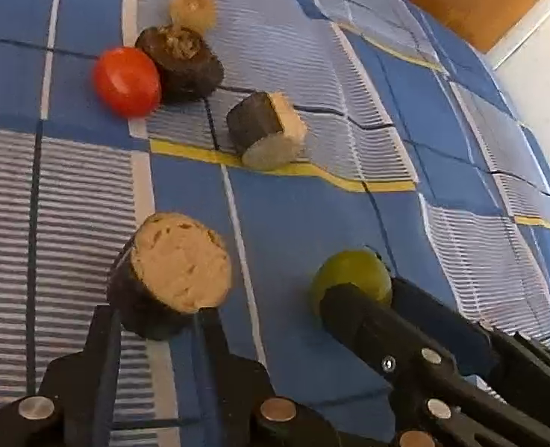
Is it more than 20 centimetres from the camera to the red tomato seen at (x=127, y=80)?
Nope
closest to cam between the dark wrinkled fruit seen at (x=180, y=60) and the small tan ball seen at (x=192, y=7)?
The dark wrinkled fruit
Please compute the straight-line distance between the spot at pixel (x=455, y=54) and the dark wrinkled fruit seen at (x=180, y=60). A rough figure will do. Write numbers in words.
Forty-three centimetres
Okay, the spot at pixel (x=38, y=134) versus the pale cut block seen at (x=265, y=130): which one's closer to the camera?
The spot at pixel (x=38, y=134)
